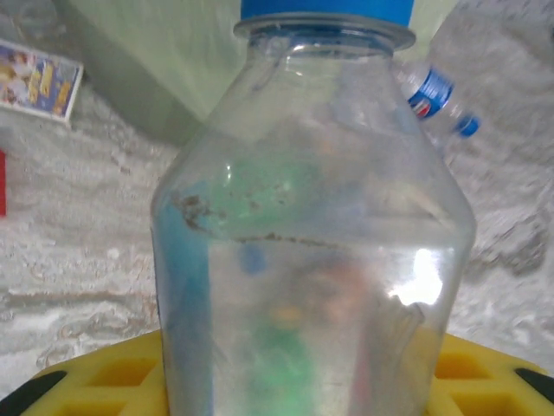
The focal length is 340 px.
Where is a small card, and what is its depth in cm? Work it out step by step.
Pixel: (39, 78)
Edges: (28, 114), (43, 51)
Apparent span = √((43 − 28)² + (114 − 51)²) = 65 px
Real span ≈ 6.1 cm
Distance = focal length × real span / apparent span = 340 × 6.1 / 65 = 31.9 cm
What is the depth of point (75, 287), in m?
0.305
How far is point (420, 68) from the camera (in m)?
0.422
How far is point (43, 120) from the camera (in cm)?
32.0
